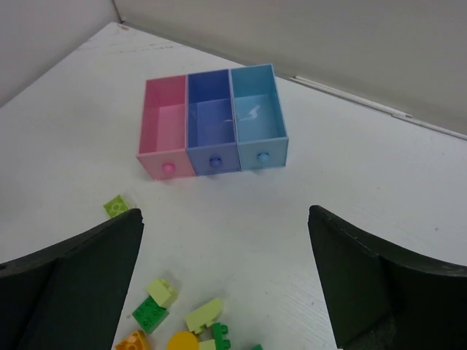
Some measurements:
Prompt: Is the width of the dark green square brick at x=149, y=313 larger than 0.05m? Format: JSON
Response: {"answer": false}

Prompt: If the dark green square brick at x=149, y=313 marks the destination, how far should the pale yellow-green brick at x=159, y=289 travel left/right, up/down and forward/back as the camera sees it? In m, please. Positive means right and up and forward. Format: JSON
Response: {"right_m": -0.011, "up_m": -0.029, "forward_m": -0.003}

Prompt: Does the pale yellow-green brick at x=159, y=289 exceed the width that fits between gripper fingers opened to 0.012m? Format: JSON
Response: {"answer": true}

